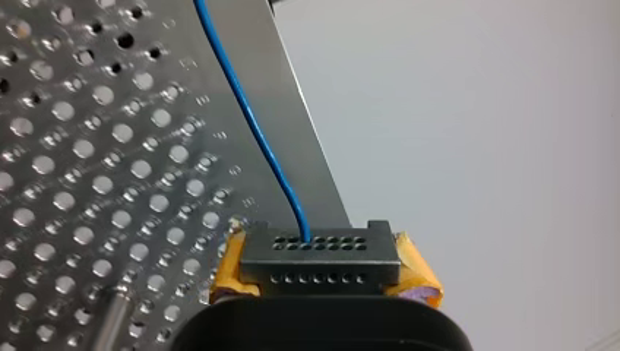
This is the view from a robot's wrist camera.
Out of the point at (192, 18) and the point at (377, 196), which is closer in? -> point at (192, 18)
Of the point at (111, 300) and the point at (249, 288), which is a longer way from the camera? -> point at (111, 300)
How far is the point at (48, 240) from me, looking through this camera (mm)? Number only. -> 222
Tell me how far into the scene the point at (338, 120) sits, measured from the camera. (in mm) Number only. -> 279
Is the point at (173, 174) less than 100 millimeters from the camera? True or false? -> false
